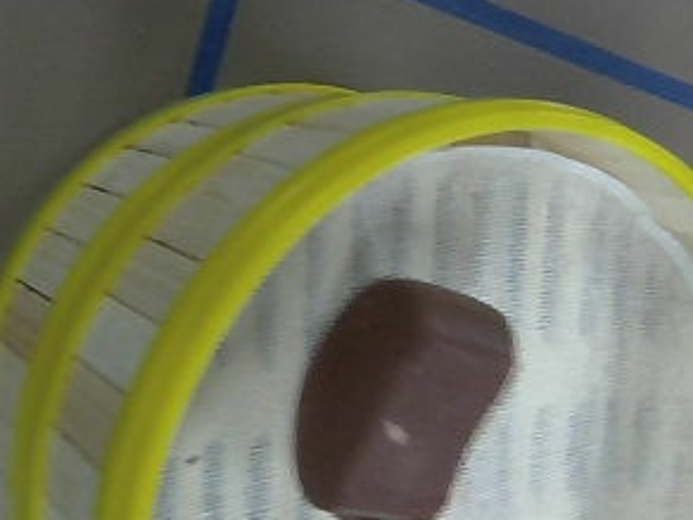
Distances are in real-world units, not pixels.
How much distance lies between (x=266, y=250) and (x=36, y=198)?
12.0 cm

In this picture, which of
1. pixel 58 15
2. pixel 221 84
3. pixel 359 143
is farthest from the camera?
pixel 221 84

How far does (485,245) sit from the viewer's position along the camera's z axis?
32.6 centimetres

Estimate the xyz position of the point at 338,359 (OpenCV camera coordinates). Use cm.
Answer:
(-0.2, 2.5, 28.2)

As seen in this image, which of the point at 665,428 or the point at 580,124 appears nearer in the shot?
the point at 580,124

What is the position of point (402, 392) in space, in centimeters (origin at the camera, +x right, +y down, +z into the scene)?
(1.3, 3.2, 27.3)

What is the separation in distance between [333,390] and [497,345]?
4.3 centimetres

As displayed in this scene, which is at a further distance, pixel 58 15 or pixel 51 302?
pixel 58 15

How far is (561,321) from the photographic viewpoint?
34.5 cm

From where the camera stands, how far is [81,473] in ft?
0.842

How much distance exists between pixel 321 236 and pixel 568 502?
0.128 meters

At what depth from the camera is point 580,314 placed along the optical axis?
1.137 feet

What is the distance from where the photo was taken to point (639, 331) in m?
0.355

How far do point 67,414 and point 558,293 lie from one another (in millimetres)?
154

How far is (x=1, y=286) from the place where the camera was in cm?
33.2

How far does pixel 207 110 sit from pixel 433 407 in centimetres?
12.4

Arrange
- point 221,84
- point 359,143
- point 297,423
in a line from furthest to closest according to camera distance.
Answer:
point 221,84 > point 297,423 > point 359,143

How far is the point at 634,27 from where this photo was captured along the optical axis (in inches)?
17.99

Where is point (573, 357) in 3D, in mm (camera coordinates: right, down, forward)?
(68, 29, 350)

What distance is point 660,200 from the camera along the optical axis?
32.9 cm

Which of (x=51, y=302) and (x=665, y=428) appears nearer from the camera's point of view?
(x=51, y=302)

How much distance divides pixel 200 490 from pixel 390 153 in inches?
4.03

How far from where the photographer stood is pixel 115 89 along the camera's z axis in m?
0.346
